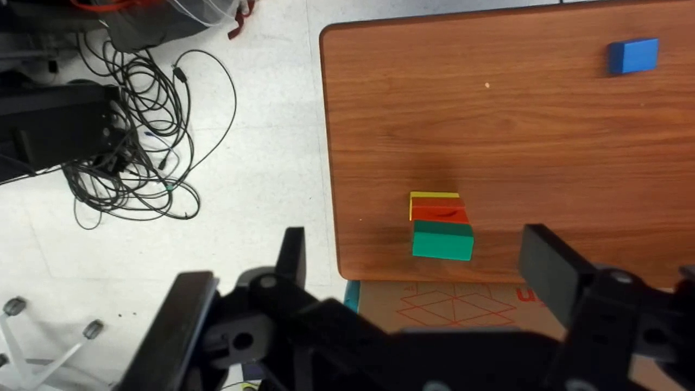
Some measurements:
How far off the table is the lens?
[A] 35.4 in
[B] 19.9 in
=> B
